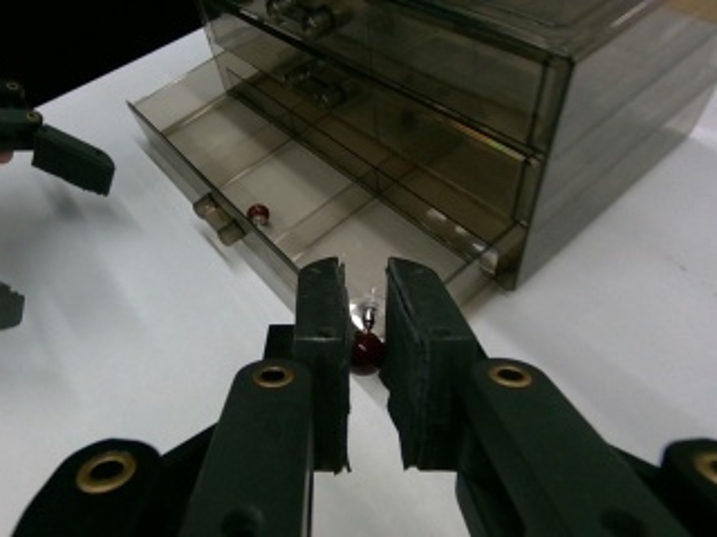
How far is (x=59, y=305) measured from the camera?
0.23 metres

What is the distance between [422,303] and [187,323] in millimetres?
159

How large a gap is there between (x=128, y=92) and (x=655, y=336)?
1.182 ft

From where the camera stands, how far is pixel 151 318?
0.724 ft

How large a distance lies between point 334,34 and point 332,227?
0.282 ft

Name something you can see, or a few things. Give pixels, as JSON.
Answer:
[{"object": "smoky plastic drawer", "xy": [296, 211]}, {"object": "glossy red round earring", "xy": [364, 347]}]

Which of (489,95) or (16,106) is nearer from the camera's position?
(489,95)

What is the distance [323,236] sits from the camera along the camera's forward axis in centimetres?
23.7

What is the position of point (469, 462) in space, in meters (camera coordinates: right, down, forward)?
(0.017, 0.029, 0.075)

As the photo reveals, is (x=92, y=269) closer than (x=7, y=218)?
Yes

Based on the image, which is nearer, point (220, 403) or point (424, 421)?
point (424, 421)

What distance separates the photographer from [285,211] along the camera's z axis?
252 millimetres

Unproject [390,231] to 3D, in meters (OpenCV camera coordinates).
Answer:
(0.015, -0.018, 0.235)

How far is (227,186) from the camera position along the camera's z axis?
0.27 metres

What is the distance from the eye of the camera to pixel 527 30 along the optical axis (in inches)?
5.33

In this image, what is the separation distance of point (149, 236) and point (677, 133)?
264mm

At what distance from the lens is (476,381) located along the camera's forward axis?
6.9 centimetres

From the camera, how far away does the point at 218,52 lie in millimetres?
299
